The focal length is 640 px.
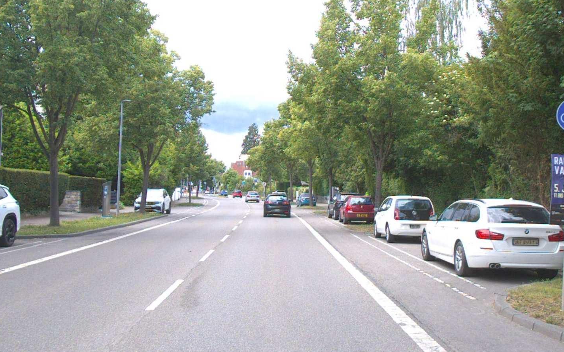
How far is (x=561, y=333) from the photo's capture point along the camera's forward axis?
273 inches

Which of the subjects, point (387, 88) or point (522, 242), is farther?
point (387, 88)

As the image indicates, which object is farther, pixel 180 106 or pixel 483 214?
pixel 180 106

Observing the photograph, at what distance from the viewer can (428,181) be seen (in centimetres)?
3183

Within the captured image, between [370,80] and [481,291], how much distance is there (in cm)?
1461

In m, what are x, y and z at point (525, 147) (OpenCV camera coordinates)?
(8.20, -0.91, 21.51)

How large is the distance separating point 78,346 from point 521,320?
512 centimetres

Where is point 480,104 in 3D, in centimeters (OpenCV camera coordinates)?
(581, -199, 1868)

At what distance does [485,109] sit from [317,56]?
8481 mm

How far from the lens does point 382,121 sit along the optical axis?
89.8 feet

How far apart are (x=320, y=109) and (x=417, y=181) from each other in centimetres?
828

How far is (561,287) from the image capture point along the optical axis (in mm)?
9883

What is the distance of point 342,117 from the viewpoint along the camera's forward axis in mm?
26196

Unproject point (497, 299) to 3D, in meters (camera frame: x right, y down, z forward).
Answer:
(3.19, 1.75, 9.40)

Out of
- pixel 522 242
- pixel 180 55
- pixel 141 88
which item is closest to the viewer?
pixel 522 242

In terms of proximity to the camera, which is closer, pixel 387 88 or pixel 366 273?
pixel 366 273

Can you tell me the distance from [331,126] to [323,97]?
10.1ft

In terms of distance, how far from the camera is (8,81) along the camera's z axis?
2401 cm

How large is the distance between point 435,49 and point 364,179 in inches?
1291

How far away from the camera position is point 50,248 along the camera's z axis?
17.2 m

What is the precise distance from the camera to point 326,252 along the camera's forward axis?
16593mm

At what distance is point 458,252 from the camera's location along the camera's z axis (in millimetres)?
12585

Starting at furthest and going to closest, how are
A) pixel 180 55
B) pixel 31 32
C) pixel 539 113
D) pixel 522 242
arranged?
1. pixel 180 55
2. pixel 31 32
3. pixel 539 113
4. pixel 522 242
